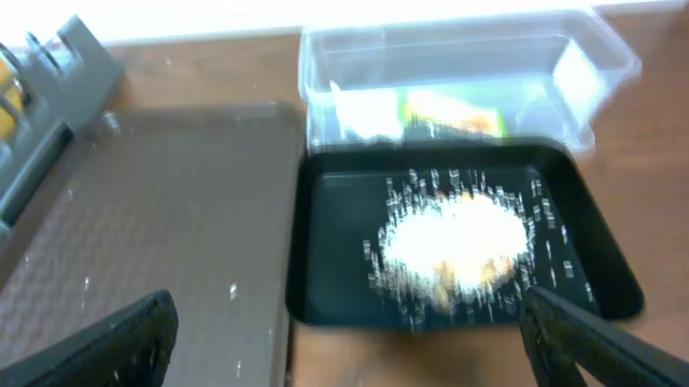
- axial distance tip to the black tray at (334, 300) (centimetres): 17
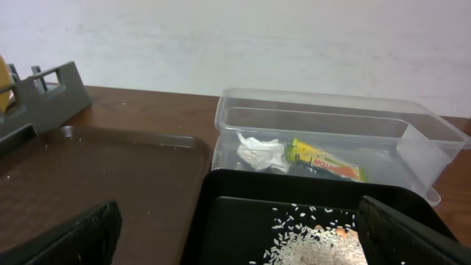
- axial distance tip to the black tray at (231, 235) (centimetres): 13
